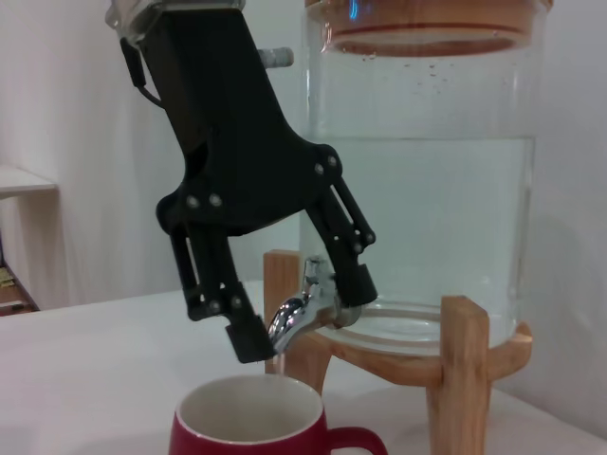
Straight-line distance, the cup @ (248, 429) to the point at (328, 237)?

5.8 inches

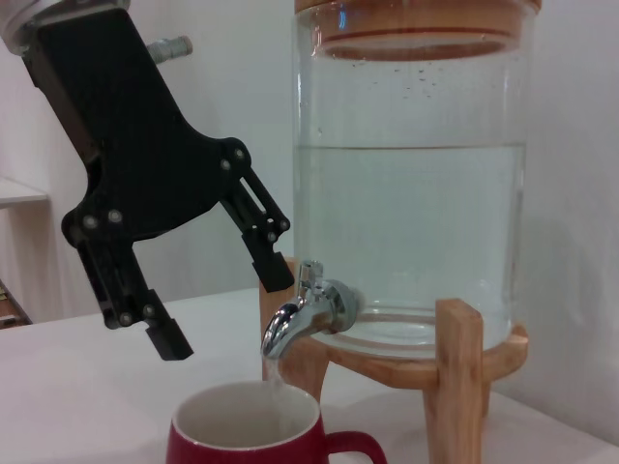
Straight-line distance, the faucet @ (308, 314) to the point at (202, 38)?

29.8 inches

